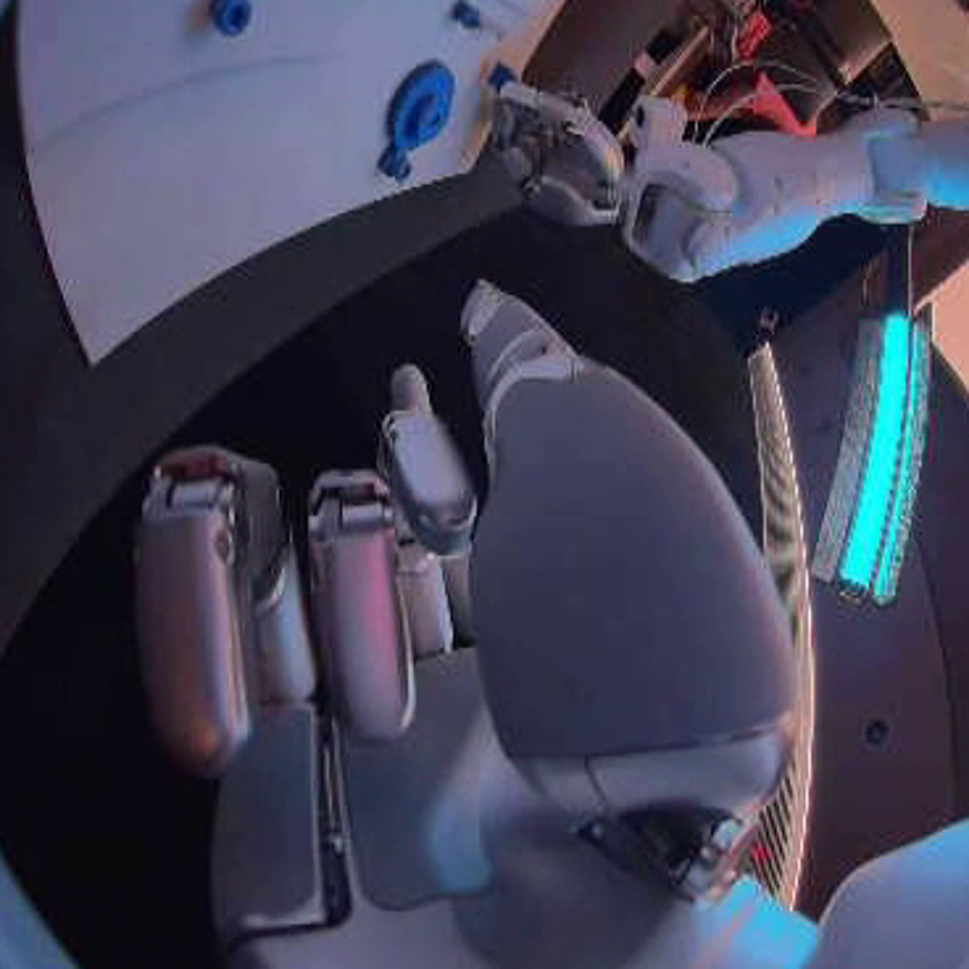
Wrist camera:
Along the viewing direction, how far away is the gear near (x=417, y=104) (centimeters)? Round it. 21 centimeters
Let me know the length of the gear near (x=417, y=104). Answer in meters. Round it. 0.08 meters
